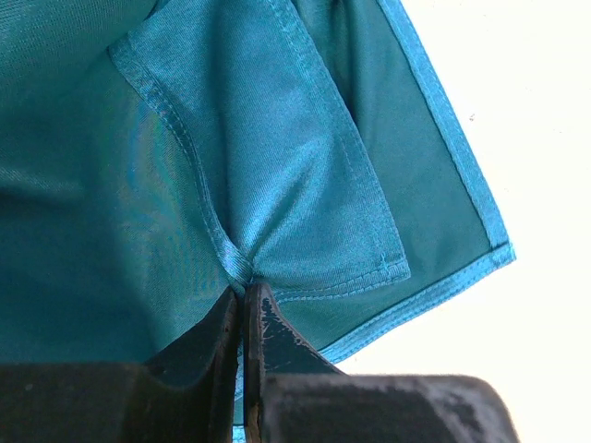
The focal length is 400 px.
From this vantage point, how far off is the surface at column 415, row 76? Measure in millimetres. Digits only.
160
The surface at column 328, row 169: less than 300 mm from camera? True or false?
true
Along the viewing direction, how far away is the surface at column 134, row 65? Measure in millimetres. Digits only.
144
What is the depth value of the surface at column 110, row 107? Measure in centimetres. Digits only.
14.6
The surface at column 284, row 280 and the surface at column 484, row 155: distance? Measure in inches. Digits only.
3.9
